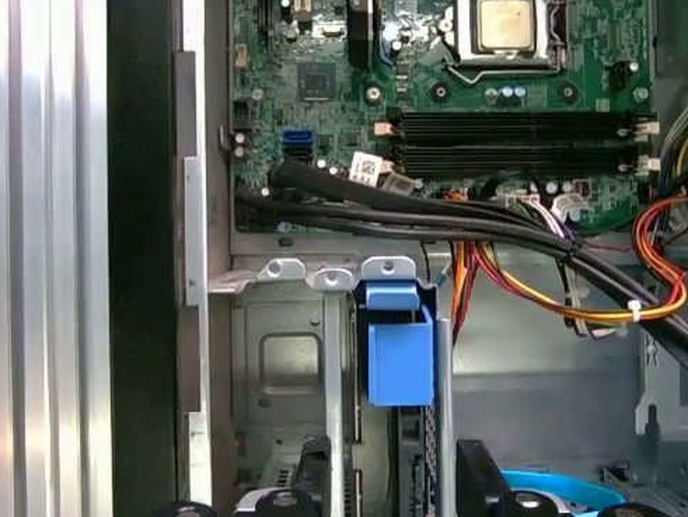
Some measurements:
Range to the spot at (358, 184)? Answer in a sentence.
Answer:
I'd estimate 24.8 centimeters.
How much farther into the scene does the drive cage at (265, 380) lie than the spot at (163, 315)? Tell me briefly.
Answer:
Around 17.2 centimeters, I think.
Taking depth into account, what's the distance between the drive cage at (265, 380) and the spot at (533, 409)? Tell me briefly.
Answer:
Somewhere around 16.3 centimeters.
